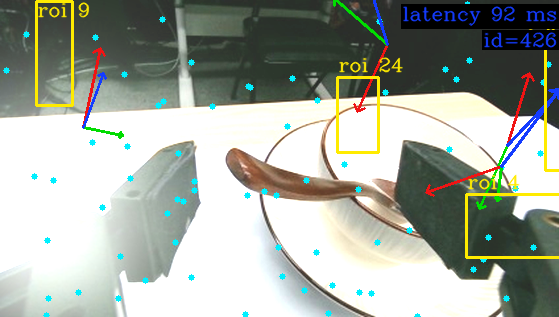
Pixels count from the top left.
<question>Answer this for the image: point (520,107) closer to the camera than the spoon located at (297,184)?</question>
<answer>No</answer>
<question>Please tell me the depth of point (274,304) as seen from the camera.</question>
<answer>Maybe 17.3 centimetres.</answer>
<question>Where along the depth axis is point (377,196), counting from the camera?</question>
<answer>I'd say 15.7 centimetres.</answer>
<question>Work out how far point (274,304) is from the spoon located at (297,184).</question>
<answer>The distance is about 10.4 centimetres.</answer>
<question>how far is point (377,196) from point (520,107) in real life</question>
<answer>The distance is about 120.8 centimetres.</answer>
